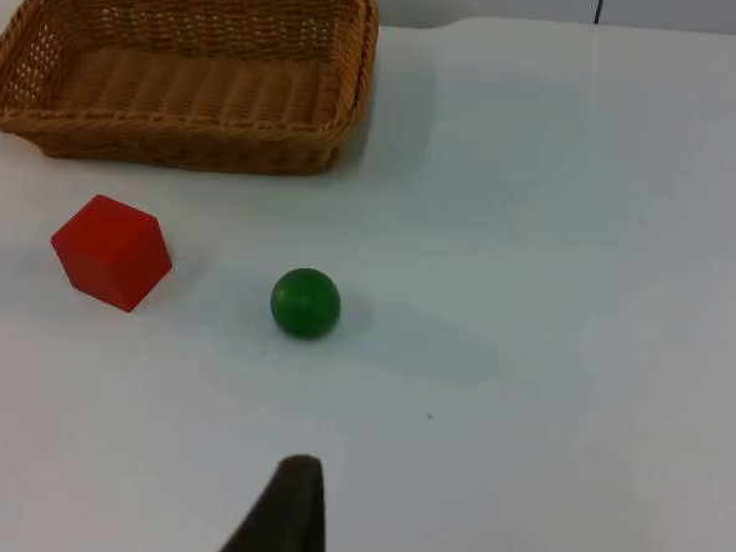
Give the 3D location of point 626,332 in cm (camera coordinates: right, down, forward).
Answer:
(16.3, 3.6, 48.4)

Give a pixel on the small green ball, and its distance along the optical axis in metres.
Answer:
[305,302], 0.461 metres

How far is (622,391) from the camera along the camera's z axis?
0.455 meters

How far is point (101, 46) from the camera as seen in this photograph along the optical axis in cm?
68.7

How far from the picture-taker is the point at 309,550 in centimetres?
8.6

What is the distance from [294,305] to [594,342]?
18.9 centimetres

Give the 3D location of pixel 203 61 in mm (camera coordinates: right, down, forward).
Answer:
(-145, -188, 679)

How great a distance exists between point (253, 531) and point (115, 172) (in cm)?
54.8

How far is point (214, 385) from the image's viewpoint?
462 mm

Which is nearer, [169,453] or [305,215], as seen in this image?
[169,453]

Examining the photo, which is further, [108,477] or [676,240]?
[676,240]

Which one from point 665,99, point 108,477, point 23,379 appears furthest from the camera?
point 665,99

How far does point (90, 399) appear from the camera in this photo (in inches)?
17.99

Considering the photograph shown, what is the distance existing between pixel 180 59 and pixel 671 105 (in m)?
0.420

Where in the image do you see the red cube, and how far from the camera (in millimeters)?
(111, 250), 469 millimeters

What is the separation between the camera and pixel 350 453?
430 millimetres

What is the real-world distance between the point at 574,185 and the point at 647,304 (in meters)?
0.119

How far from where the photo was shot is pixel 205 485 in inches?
16.49

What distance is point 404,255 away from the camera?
53.2 centimetres
